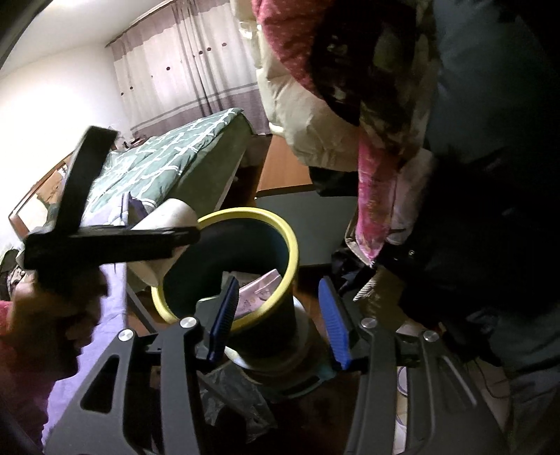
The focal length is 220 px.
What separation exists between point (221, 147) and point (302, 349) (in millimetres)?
1394

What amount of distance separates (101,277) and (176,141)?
5.332 feet

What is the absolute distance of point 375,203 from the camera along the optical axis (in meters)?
0.184

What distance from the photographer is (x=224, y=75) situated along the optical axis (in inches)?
89.20

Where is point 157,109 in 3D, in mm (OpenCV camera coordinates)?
(-1834, -1821, 2530)

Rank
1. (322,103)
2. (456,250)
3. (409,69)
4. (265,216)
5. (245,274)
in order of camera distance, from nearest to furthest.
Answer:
(409,69) < (456,250) < (322,103) < (265,216) < (245,274)

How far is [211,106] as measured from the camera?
255.1 cm

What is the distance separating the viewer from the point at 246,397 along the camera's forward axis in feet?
2.117

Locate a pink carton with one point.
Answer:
(259, 291)

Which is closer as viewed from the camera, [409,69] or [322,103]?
[409,69]

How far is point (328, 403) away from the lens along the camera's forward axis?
1.873ft

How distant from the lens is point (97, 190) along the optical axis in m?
1.248

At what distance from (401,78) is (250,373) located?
578mm

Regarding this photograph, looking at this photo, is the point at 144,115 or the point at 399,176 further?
the point at 144,115

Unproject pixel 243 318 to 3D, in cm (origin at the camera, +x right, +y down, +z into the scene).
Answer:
(-3.8, 10.1, 22.5)

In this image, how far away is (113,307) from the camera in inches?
8.03

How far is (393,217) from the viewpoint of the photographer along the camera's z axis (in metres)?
0.183

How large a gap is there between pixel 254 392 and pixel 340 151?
86.3 cm
